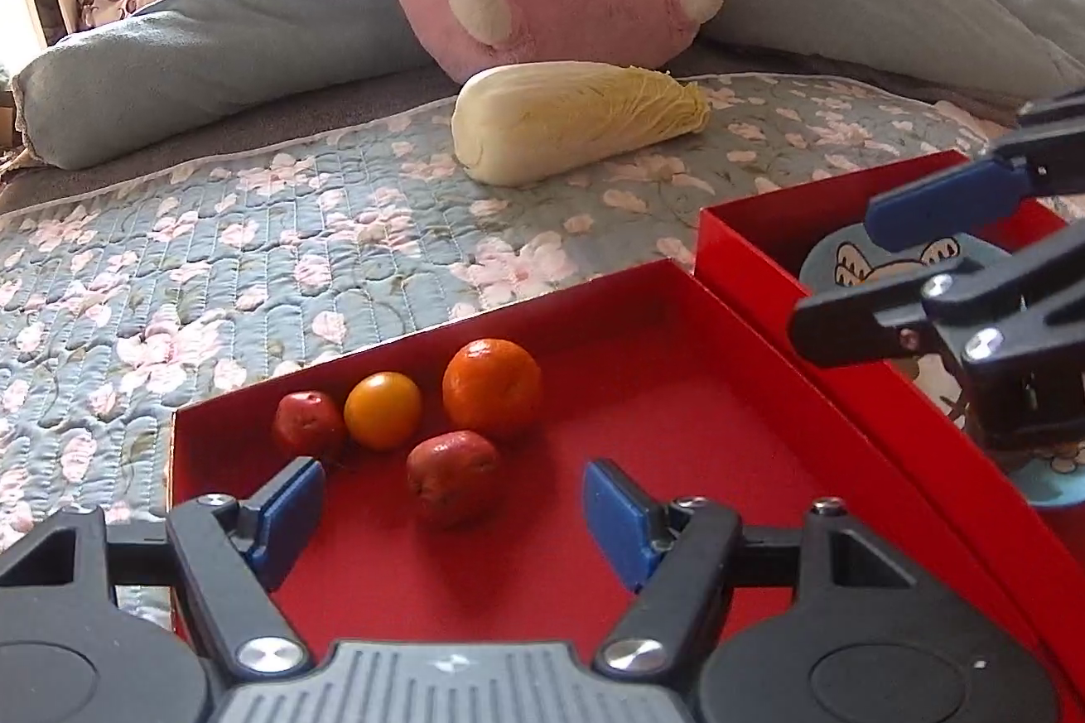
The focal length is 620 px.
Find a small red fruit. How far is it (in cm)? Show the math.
Location: (308, 423)
Endpoints: (274, 419), (346, 429)
Size in pixels = sqrt((346 - 274)**2 + (429 - 419)**2) = 73 px
True size ~ 3.0 cm
Depth = focal length * true size / size in pixels = 620 * 3.0 / 73 = 25.5 cm
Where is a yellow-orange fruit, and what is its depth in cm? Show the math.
Location: (383, 410)
Endpoints: (383, 372), (383, 451)
Size in pixels = 451 - 372 = 79 px
True size ~ 3.2 cm
Depth = focal length * true size / size in pixels = 620 * 3.2 / 79 = 25.1 cm
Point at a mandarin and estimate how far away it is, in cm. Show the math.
Location: (492, 376)
Endpoints: (441, 389), (542, 389)
Size in pixels = 542 - 441 = 101 px
True size ~ 3.9 cm
Depth = focal length * true size / size in pixels = 620 * 3.9 / 101 = 23.9 cm
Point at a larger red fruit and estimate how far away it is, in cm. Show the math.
Location: (455, 476)
Endpoints: (412, 493), (500, 459)
Size in pixels = sqrt((500 - 412)**2 + (493 - 459)**2) = 94 px
True size ~ 3.3 cm
Depth = focal length * true size / size in pixels = 620 * 3.3 / 94 = 21.8 cm
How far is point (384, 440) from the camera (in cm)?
24.3
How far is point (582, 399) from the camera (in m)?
0.261
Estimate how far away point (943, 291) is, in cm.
9.5
